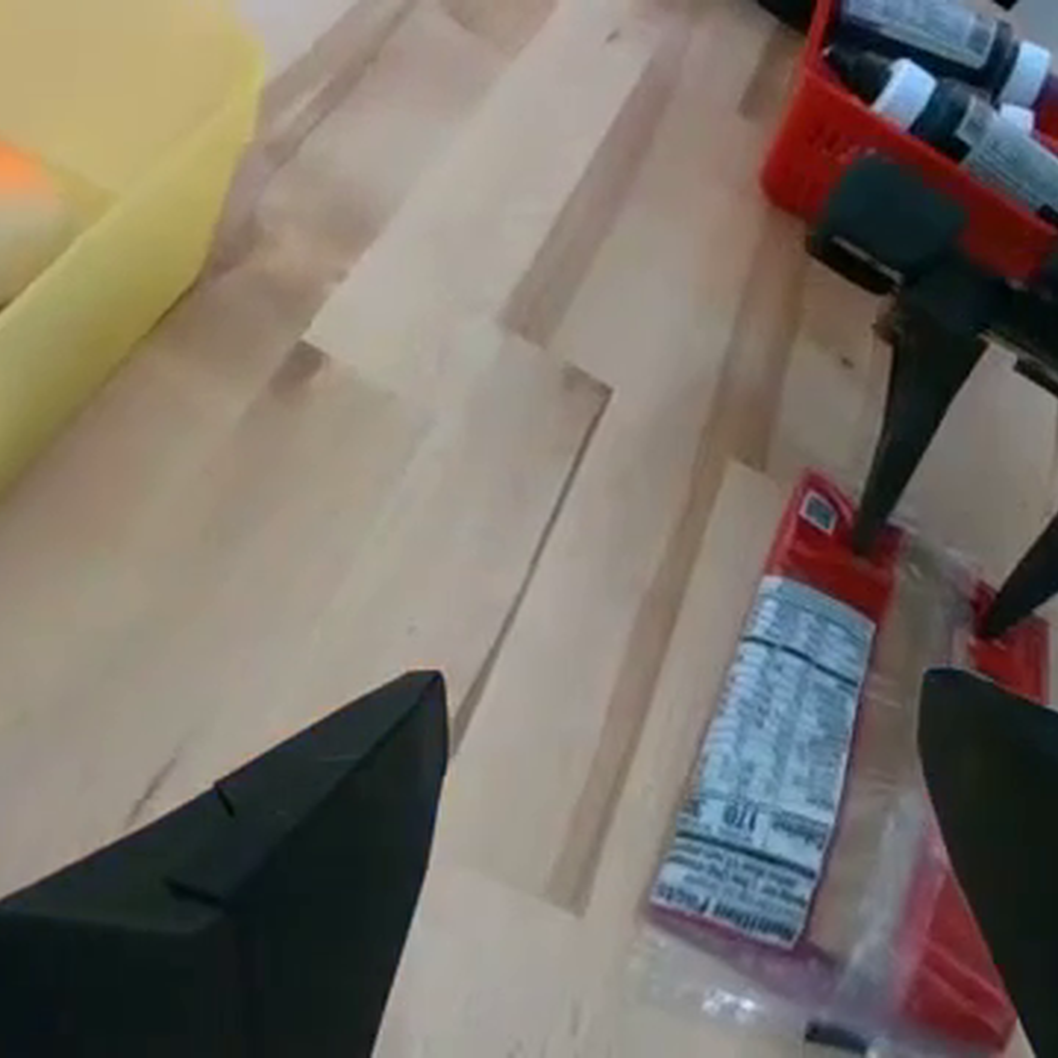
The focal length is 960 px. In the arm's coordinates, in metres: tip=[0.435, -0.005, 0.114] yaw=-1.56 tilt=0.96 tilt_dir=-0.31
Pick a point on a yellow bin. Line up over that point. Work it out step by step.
Yellow bin: pixel (113, 83)
Spot straight below the gripper: (412, 896)
Gap right in the image ≈ -0.105 m
Gap up in the image ≈ 0.179 m
Image right, in the arm's axes = (cos(yaw), sin(yaw)) = (cos(-1.56), sin(-1.56)) = (0.011, -1.000)
Image up, in the arm's axes = (-sin(yaw), cos(yaw)) = (1.000, 0.011)
Move = gap right · image right + gap up · image up = -0.105 · (0.011, -1.000) + 0.179 · (1.000, 0.011) = (0.178, 0.107) m
Target = tip + move = (0.435, -0.005) + (0.178, 0.107) = (0.613, 0.102) m
Distance to move = √(0.178² + 0.107²) = 0.208 m
Lined up already (within 0.02 m)? 0.208 ≥ 0.02, so no
